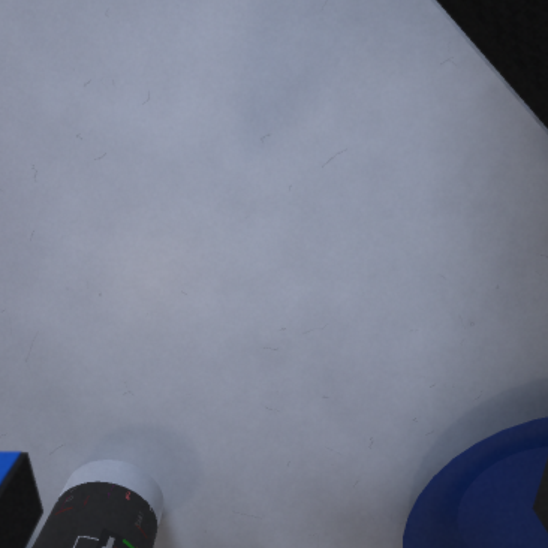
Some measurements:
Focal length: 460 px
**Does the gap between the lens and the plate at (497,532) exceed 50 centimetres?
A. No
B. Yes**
A.

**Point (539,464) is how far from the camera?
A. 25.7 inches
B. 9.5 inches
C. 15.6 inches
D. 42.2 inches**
B.

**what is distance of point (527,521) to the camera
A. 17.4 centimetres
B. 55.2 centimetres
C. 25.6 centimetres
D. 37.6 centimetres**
C.

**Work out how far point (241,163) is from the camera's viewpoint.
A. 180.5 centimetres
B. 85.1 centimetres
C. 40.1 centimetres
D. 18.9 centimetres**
D.

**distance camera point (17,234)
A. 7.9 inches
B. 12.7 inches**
A.

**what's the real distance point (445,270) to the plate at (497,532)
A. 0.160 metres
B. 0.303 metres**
A.

